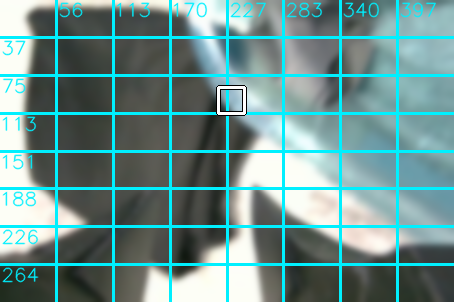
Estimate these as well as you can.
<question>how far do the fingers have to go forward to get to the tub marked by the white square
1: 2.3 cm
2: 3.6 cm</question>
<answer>2: 3.6 cm</answer>
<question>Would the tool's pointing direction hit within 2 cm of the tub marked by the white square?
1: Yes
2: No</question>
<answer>2: No</answer>
